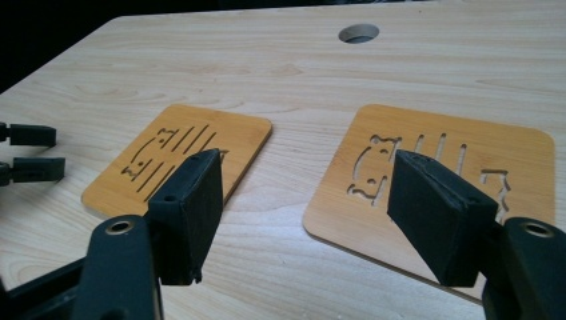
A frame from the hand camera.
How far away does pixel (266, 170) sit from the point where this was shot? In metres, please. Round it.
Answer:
0.25 metres
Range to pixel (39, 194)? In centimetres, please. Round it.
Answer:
29 centimetres
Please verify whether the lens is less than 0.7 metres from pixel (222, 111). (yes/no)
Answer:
yes
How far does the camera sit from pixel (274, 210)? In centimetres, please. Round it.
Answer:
22 centimetres
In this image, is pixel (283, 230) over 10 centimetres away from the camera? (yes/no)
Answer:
yes
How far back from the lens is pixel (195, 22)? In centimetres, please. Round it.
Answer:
50 centimetres
